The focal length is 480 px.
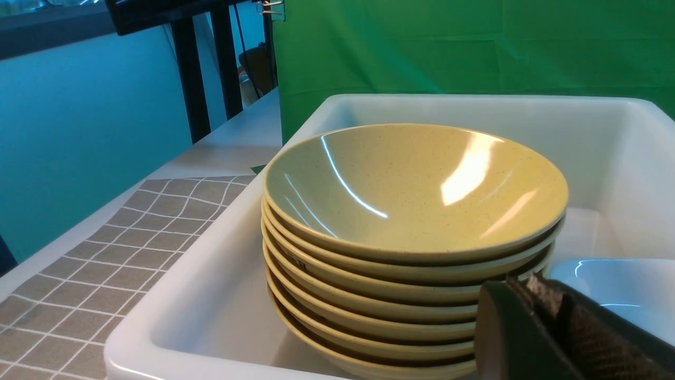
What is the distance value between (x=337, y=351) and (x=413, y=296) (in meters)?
0.064

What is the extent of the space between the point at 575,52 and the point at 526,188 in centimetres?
33.3

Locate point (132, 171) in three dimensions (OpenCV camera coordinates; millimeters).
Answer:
(-901, -107, 2082)

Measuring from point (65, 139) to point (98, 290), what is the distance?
1465mm

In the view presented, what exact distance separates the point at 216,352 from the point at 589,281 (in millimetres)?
290

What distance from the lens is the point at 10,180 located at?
5.128 ft

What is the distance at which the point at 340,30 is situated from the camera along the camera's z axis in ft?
2.288

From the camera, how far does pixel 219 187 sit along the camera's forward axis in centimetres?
78.7

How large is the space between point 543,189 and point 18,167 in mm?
1742

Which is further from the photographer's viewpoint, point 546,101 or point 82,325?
point 546,101

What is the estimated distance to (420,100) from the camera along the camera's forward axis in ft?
2.186

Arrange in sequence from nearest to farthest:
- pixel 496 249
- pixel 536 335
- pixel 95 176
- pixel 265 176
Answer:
pixel 536 335 < pixel 496 249 < pixel 265 176 < pixel 95 176

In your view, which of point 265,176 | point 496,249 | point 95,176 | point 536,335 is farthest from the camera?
point 95,176

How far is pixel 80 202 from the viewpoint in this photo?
1.816 metres

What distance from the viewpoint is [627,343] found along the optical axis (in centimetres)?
8.7

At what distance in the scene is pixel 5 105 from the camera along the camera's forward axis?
1.580 metres

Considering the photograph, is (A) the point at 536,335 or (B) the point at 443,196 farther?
(B) the point at 443,196

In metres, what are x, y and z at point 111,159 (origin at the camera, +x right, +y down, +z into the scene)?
(-0.943, -0.152, 1.979)

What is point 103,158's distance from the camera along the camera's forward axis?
193.8 cm

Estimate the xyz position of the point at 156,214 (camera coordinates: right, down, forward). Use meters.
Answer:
(-0.275, 0.027, 0.717)

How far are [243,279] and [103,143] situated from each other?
1.822 metres

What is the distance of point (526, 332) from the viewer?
0.092m
